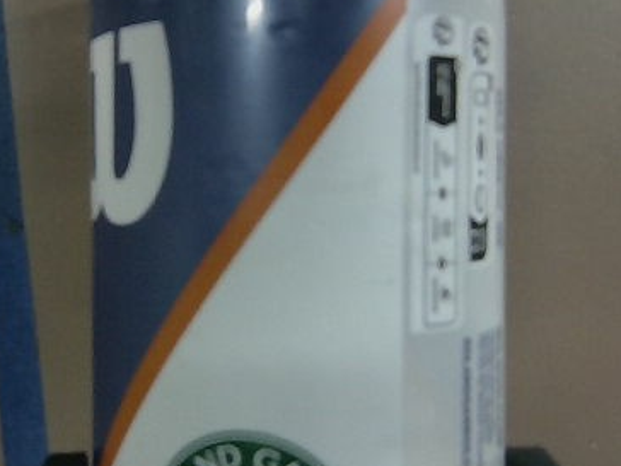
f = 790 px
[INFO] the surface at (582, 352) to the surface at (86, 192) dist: 0.13 metres
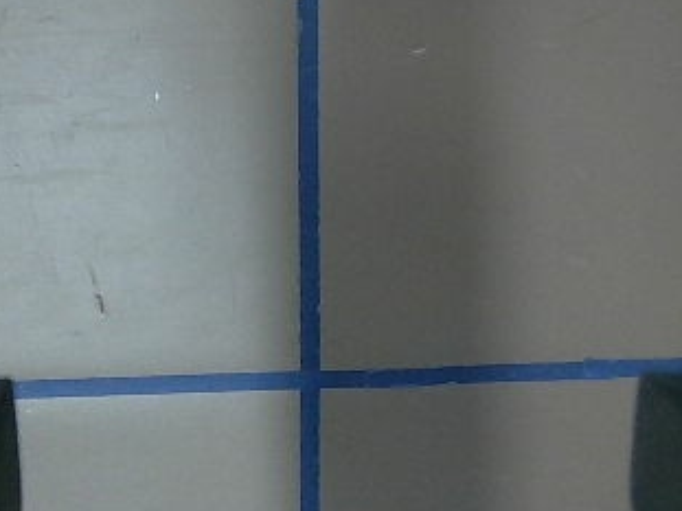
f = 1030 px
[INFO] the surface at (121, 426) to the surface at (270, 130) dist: 0.17 metres
